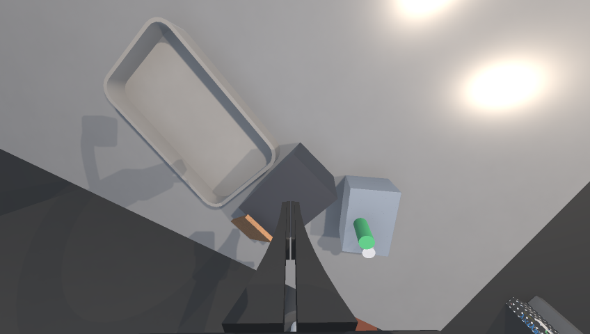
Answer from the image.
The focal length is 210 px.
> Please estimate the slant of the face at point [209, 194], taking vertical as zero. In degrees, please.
0
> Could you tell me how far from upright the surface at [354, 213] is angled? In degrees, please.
90
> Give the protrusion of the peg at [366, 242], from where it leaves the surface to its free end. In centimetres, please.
4.3
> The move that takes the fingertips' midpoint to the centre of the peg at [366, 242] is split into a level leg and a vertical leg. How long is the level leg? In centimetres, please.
12.9
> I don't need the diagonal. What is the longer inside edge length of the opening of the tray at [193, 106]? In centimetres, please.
24.8
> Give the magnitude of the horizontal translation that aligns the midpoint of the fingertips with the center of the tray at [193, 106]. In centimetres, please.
18.4
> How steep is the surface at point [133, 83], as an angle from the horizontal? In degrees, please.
0
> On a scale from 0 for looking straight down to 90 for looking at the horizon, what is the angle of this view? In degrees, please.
17
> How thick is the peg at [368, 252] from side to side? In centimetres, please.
1.8
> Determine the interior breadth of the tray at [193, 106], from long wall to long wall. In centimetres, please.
14.4
